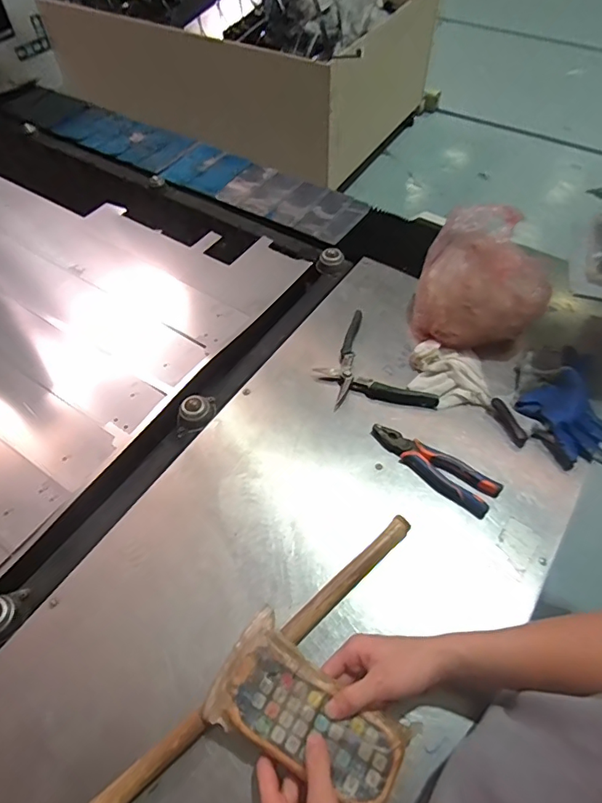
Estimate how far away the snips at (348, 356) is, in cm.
81.9
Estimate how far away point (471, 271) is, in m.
0.74
